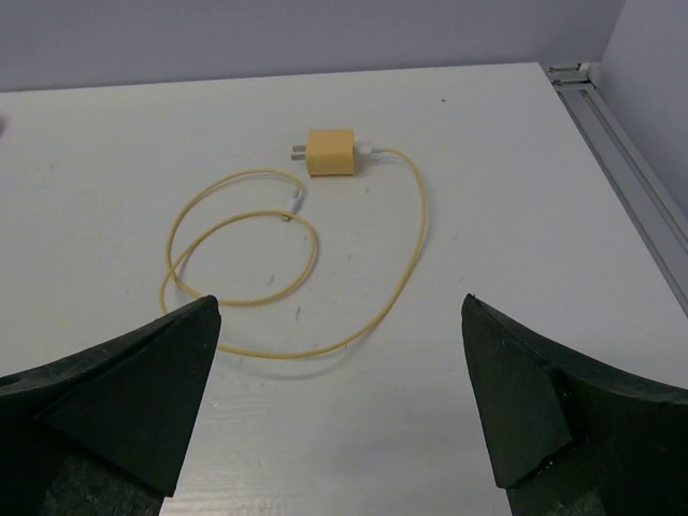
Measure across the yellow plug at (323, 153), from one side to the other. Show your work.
True size: about 4.3 cm
Opposite edges: (323, 129), (323, 175)
Apparent size = 175 - 129 = 46 px
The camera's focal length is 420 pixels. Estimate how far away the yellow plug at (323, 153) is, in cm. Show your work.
Distance = focal length * true size / apparent size = 420 * 4.3 / 46 = 39.3 cm
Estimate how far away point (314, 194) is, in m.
0.376
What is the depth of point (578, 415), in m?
0.071
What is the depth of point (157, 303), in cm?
31.2
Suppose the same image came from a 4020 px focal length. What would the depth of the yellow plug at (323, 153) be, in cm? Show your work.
Distance = focal length * true size / apparent size = 4020 * 4.3 / 46 = 375.8 cm
